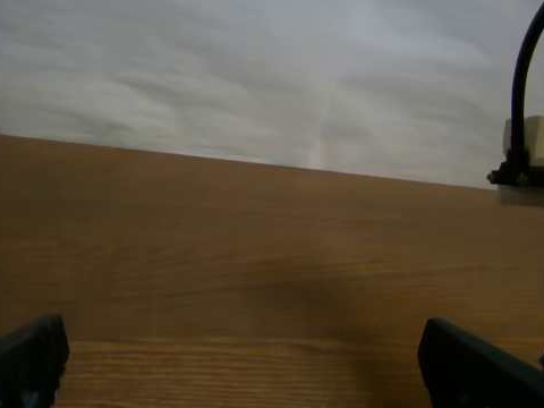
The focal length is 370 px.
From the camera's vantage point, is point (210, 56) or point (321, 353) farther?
point (210, 56)

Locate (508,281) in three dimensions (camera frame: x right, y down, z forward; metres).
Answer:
(0.303, 0.100, 0.500)

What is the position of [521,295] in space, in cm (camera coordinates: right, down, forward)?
(30.7, 11.3, 47.9)

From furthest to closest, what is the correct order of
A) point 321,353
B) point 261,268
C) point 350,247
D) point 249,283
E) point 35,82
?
point 35,82
point 350,247
point 261,268
point 249,283
point 321,353

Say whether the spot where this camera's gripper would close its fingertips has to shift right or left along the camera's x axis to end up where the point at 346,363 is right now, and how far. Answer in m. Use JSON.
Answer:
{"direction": "right", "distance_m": 0.071}

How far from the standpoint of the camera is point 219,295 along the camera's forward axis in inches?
13.96

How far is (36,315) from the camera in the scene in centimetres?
28.3

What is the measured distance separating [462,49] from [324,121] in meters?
0.251

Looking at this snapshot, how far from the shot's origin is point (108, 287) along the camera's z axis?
0.327 metres

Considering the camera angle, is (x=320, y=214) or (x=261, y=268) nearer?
(x=261, y=268)

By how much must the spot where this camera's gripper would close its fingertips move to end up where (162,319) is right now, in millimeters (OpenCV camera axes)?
(-87, 64, 217)

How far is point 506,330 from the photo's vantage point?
1.347 feet

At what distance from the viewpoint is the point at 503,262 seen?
54.4cm

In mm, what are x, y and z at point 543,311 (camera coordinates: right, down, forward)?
(318, 126, 460)

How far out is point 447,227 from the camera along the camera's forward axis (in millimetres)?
604

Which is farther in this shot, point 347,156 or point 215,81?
point 347,156

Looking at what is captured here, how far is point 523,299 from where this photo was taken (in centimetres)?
47.2

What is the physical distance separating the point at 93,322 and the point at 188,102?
1.287 ft

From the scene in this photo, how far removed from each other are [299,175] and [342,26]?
24.4 cm

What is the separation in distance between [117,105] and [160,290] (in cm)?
35.2

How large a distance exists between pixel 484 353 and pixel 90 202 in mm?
449

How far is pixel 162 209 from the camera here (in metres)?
0.461

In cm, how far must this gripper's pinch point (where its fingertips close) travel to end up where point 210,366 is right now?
21.3

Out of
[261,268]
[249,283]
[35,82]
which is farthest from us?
[35,82]

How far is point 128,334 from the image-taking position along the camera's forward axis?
0.290 metres

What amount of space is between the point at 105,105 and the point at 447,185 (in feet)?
2.165

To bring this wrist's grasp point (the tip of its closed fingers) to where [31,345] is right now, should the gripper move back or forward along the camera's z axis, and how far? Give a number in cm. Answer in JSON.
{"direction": "back", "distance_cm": 1.8}
